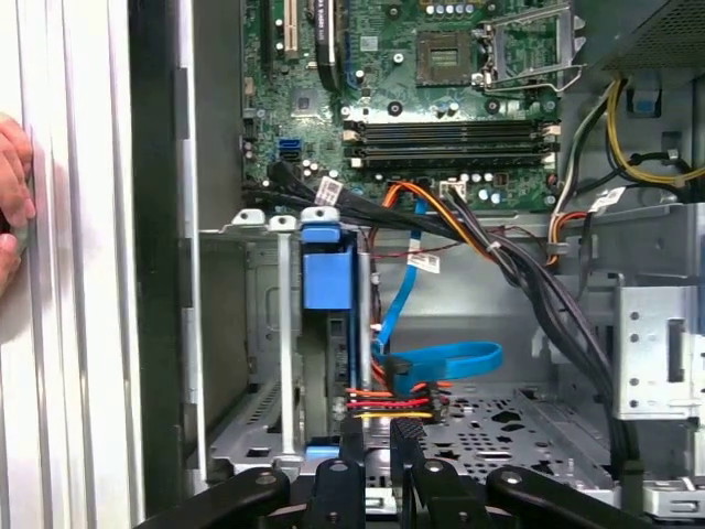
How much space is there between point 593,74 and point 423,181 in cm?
14.5

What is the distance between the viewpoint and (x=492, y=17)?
1.096 feet

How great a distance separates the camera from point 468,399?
1.154 feet

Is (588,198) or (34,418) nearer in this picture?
(588,198)

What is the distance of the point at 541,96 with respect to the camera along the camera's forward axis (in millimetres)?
334

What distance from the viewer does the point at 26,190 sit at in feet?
1.211

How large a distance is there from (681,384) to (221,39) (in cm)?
33.3

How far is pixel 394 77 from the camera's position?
341 millimetres

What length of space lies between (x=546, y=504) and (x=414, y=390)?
122mm

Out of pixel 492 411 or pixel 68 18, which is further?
pixel 68 18

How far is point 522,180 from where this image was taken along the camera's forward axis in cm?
33.8

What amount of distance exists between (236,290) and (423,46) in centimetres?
23.7

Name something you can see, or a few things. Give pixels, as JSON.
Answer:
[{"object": "blue data cable", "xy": [442, 362]}]

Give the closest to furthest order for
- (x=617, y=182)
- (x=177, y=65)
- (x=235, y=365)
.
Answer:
(x=177, y=65), (x=235, y=365), (x=617, y=182)

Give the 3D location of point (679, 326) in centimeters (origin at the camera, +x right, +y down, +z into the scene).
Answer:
(14.8, 2.6, 19.4)

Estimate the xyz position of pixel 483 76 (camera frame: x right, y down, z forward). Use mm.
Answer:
(103, -149, 335)

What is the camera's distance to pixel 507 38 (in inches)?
13.12

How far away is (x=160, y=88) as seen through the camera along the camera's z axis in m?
0.191
